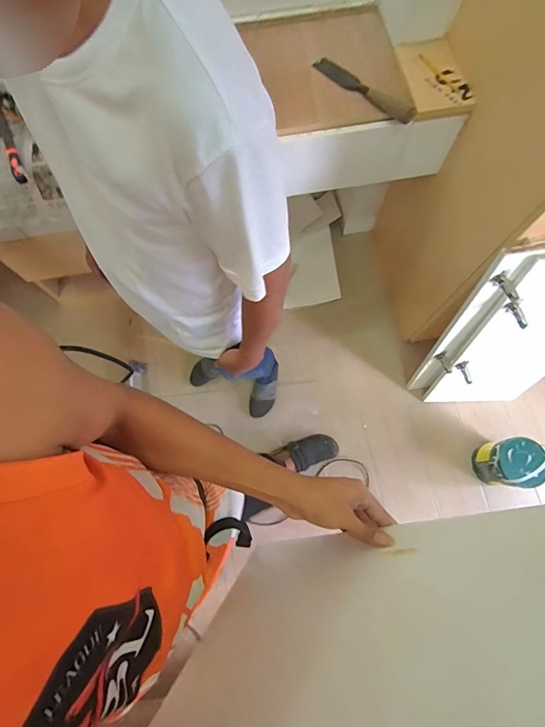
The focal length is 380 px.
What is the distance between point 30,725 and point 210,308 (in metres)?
0.58

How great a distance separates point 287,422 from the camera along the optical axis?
5.229ft

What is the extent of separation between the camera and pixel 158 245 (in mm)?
527

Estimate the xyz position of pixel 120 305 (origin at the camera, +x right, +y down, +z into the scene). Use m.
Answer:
(-0.666, -0.253, 1.672)

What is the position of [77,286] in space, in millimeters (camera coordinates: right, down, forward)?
(-847, -334, 1655)

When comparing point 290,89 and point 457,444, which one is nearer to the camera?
point 290,89

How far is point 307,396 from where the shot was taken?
63.75 inches

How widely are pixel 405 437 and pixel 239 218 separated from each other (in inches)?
52.38

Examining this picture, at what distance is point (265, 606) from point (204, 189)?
1.641 ft

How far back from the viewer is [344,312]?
1730mm

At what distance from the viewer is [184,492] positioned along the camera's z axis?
474 millimetres

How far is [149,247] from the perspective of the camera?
1.751 ft

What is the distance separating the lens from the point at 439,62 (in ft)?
3.23

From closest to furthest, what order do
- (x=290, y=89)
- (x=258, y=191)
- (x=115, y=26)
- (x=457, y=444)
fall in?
(x=115, y=26) < (x=258, y=191) < (x=290, y=89) < (x=457, y=444)

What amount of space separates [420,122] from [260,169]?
830 mm

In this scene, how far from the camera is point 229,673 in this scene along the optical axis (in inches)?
16.92

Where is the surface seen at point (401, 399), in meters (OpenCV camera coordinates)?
(0.540, 0.152, 1.593)

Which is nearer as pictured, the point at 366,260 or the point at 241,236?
the point at 241,236

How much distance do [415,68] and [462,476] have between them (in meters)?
1.30

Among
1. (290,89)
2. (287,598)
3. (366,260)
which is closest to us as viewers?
(287,598)

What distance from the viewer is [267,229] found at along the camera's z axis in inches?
18.51

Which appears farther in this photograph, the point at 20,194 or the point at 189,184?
the point at 20,194

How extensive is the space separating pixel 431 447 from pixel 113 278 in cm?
132.3
